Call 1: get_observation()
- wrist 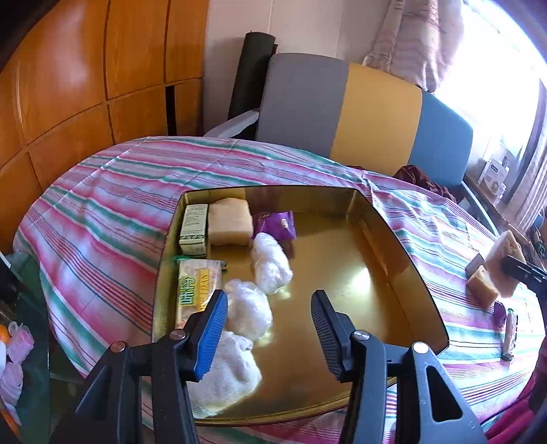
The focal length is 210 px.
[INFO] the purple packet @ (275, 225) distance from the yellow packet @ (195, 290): 12.9 cm
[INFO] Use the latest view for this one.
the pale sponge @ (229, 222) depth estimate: 26.2 cm
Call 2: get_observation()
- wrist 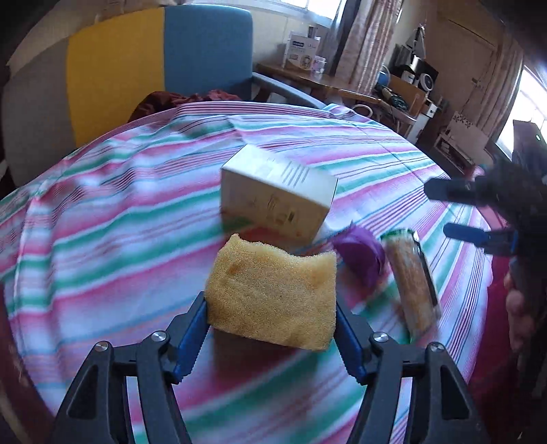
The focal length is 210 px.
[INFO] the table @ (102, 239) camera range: 15.1 cm
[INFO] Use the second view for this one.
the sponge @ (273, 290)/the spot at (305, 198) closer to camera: the sponge @ (273, 290)
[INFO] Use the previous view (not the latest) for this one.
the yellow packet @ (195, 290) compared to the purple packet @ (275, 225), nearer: the yellow packet
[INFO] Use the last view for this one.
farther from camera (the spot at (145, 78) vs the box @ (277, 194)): the spot at (145, 78)
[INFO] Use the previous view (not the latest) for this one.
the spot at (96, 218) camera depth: 29.0 cm
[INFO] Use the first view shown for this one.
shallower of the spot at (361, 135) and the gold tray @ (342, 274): the gold tray @ (342, 274)
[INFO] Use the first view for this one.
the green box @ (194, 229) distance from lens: 25.0 cm
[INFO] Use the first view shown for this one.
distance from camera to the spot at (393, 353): 6.3 cm
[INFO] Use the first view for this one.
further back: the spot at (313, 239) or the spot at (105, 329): the spot at (313, 239)
